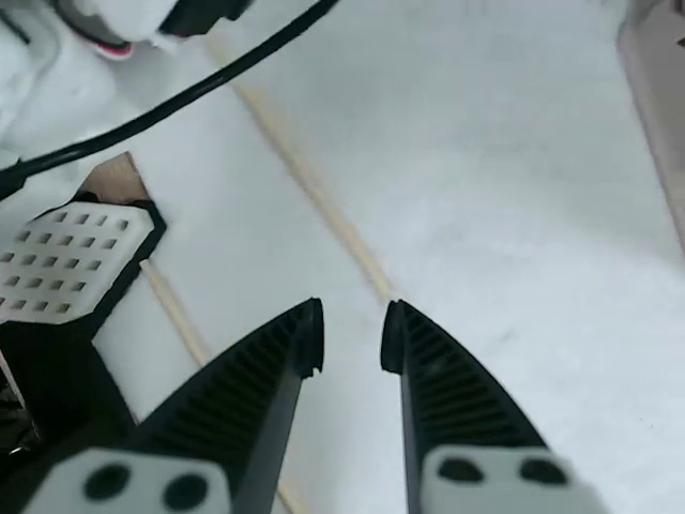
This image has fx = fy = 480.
How far apart are the surface at <519, 138> and the surface at <463, 290> in real space, point to point? Give it in mm. Answer in JSON.
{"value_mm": 76}

What distance separates the surface at <463, 290> from the camera? Give it in mm. Answer in JSON.
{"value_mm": 226}

I'm wondering how far the surface at <398, 232> is from the surface at <557, 91>. Give it in mm. Answer in JSON.
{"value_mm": 100}

Give the depth of the surface at <398, 232> relative to the camera. Give it in mm. Answer in JSON.
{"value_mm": 224}

What distance is the surface at <557, 91> from the camera at? Give it in mm. Answer in JSON.
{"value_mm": 228}

How far is the surface at <273, 56> to the surface at <237, 122>? Give it in mm. Answer in JSON.
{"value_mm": 35}

